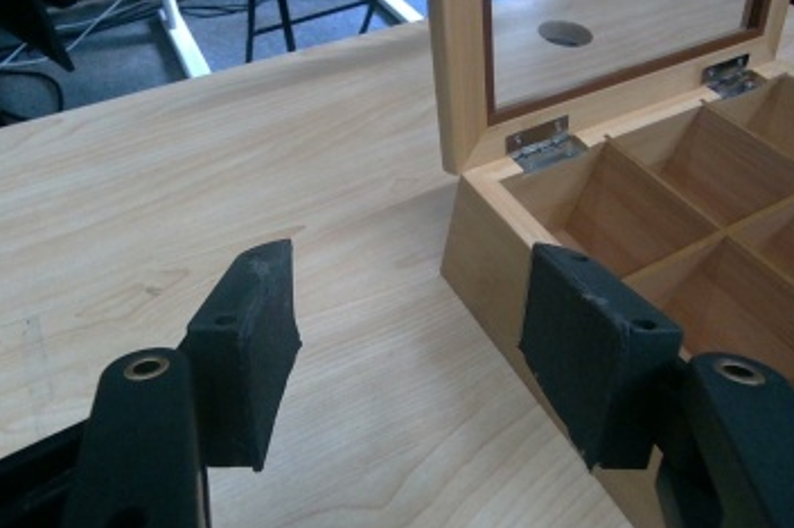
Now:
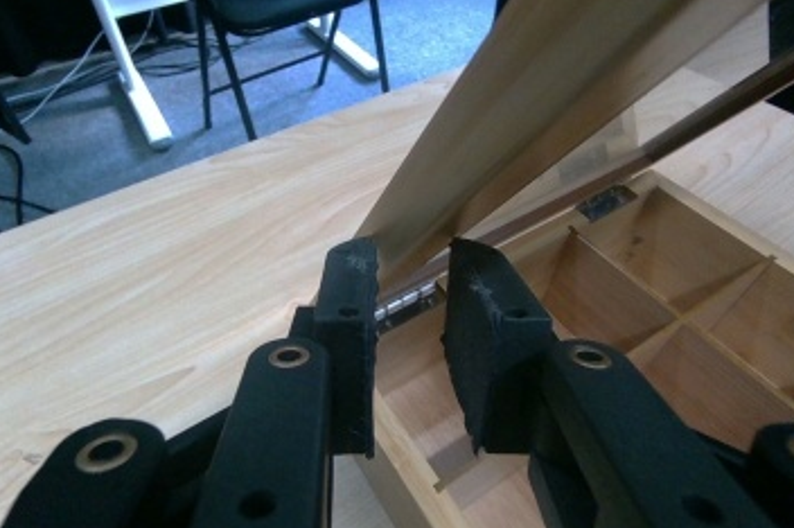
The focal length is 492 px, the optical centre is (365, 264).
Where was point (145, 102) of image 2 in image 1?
[186, 41]
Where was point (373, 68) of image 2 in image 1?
[416, 20]
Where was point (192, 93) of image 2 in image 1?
[232, 36]
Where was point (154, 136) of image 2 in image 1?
[195, 73]
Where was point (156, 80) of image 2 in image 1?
[197, 20]
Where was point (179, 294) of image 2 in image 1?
[282, 164]
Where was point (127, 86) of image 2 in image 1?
[168, 24]
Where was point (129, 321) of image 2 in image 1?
[235, 184]
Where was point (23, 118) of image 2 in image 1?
[66, 47]
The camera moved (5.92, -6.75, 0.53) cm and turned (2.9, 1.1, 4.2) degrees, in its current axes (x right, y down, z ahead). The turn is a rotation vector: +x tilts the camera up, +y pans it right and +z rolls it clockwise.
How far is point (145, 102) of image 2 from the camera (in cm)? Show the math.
In image 1: (186, 41)
Lens distortion: small
Corrected for the turn = (186, 41) rotated by (-2.9, -1.1, -4.2) degrees = (164, 83)
Shift in x = 164 - 145 = 19 px
Pixels from centre = 164 - 365 = -201 px
Depth = (focal length * move right - pixels from centre * move ahead) / shift = (492 * 5.92 - (-201) * 0.53) / 19 = (2912.64 - (-106.53)) / 19 = 3019.17 / 19 = 158.9 cm
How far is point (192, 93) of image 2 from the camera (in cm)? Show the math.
In image 1: (232, 36)
Lens distortion: small
Corrected for the turn = (232, 36) rotated by (-2.9, -1.1, -4.2) degrees = (210, 75)
Shift in x = 210 - 192 = 18 px
Pixels from centre = 210 - 365 = -155 px
Depth = (focal length * move right - pixels from centre * move ahead) / shift = (492 * 5.92 - (-155) * 0.53) / 18 = (2912.64 - (-82.15)) / 18 = 2994.79 / 18 = 166.4 cm
